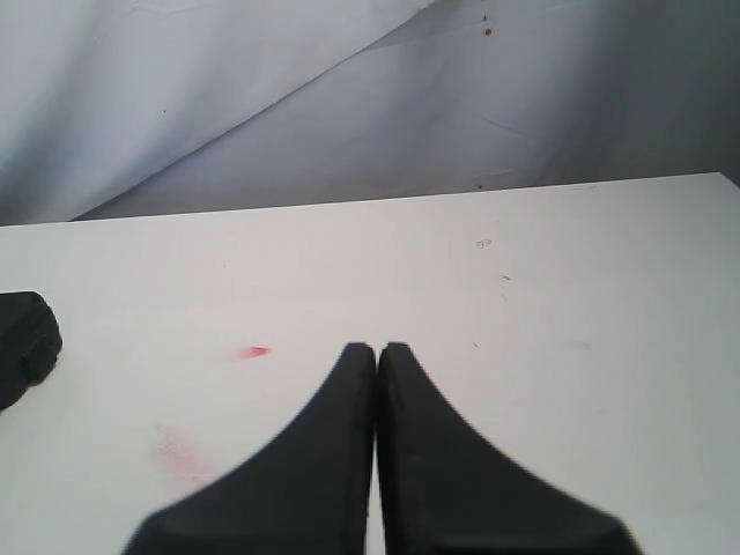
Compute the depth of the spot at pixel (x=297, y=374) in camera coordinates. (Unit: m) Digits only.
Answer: 0.44
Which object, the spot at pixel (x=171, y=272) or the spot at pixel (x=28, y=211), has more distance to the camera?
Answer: spot at pixel (x=28, y=211)
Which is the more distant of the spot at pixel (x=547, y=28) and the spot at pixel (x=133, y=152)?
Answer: spot at pixel (x=133, y=152)
